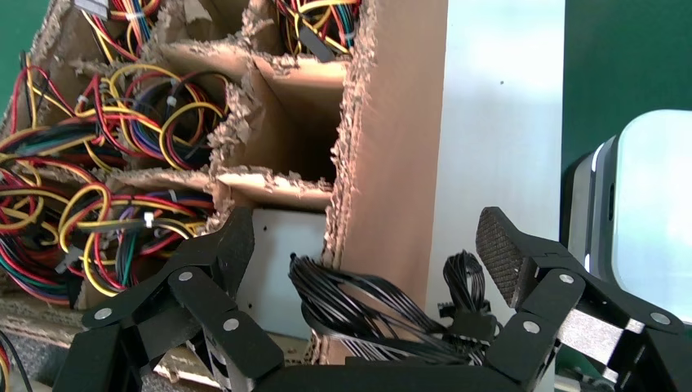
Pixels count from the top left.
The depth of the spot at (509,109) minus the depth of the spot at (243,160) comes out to 19.3 cm.
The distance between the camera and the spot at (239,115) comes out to 25.3 cm.
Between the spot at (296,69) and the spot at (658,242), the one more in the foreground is the spot at (296,69).
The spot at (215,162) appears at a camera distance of 23.7 cm.
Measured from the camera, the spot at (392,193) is 23.2 cm away.
